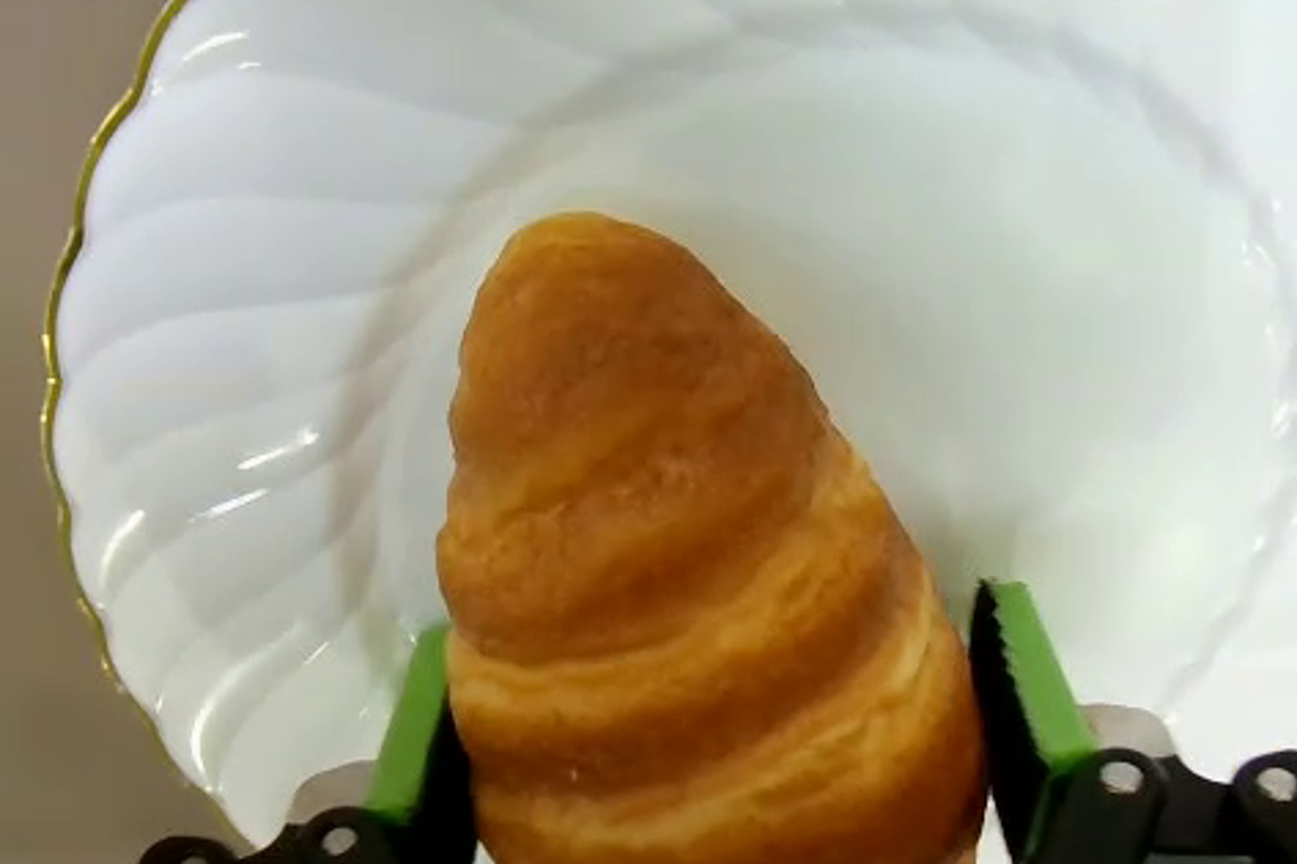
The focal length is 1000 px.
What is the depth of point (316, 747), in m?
0.142
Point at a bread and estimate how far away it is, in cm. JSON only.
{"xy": [714, 700], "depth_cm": 10.1}
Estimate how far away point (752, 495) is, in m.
0.102
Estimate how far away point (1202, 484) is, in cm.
13.5
